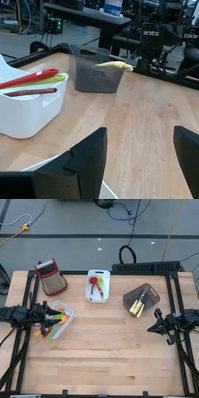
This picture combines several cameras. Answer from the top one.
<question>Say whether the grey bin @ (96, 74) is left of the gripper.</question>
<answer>Yes.</answer>
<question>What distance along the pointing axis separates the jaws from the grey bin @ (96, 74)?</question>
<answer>0.360 metres.</answer>
